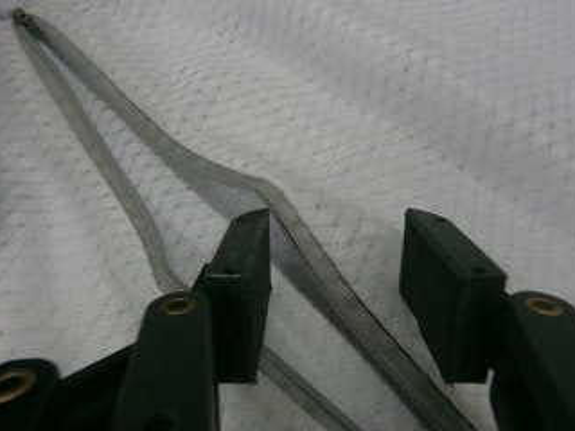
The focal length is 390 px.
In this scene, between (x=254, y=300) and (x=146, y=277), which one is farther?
(x=146, y=277)

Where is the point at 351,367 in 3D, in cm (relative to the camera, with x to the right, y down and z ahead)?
(1.7, 4.1, 10.4)

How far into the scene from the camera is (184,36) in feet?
0.550

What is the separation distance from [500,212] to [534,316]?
7.2 centimetres

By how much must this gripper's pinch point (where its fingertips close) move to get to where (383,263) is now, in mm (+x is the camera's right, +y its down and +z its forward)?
(14, 7, 1)

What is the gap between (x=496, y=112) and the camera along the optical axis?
0.424 feet

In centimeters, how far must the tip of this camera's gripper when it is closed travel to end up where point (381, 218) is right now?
2.1

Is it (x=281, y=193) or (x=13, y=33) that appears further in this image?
(x=13, y=33)

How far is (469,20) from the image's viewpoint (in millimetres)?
168

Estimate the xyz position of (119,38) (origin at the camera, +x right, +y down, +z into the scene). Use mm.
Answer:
(-71, -75, 168)

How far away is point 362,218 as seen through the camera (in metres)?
0.123

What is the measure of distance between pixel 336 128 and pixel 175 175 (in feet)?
0.194

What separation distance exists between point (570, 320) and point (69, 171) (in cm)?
14.5

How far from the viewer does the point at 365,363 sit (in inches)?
4.11

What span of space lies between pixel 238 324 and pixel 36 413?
1.24 inches

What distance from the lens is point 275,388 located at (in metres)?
0.096

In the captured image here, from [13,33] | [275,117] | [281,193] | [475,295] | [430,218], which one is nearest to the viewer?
[475,295]

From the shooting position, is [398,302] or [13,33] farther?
[13,33]

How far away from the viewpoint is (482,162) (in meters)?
0.130

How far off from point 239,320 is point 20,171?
11.0 cm

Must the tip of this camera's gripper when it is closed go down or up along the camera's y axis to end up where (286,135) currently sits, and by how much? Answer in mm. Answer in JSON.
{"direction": "up", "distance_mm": 35}

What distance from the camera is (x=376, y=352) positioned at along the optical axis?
0.103 meters

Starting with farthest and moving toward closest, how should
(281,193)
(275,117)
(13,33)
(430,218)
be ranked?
(13,33) → (275,117) → (281,193) → (430,218)

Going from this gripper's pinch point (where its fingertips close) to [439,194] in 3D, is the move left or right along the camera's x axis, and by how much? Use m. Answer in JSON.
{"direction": "right", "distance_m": 0.036}

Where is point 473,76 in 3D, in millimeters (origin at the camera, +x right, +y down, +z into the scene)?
(66, -49, 134)

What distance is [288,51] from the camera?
15.8 cm

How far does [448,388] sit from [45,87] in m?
0.172
